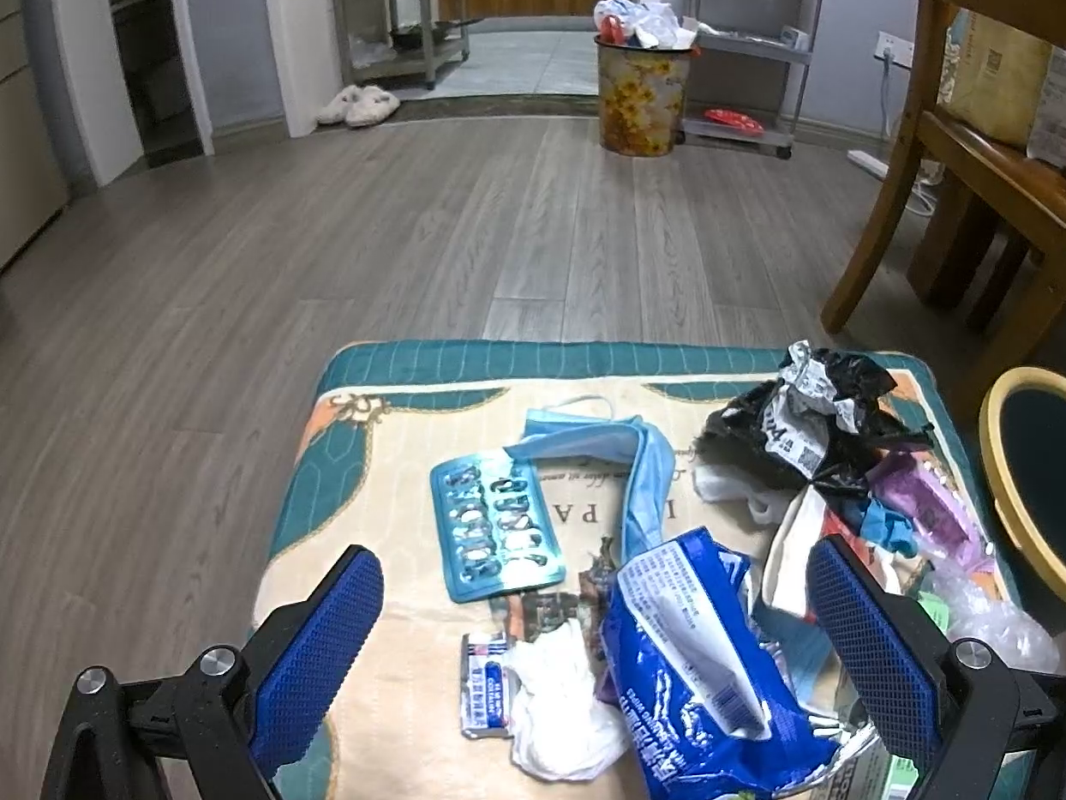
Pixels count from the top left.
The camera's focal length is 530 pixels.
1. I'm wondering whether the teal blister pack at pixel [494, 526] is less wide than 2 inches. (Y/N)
N.
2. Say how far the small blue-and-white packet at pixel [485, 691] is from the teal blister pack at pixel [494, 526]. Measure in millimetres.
Straight line: 99 millimetres.
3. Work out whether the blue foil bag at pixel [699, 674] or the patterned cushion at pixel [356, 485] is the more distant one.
Farther: the patterned cushion
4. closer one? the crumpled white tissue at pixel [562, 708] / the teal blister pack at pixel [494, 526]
That's the crumpled white tissue.
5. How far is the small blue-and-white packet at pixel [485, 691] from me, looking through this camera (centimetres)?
The camera is 23.4 centimetres from the small blue-and-white packet at pixel [485, 691].
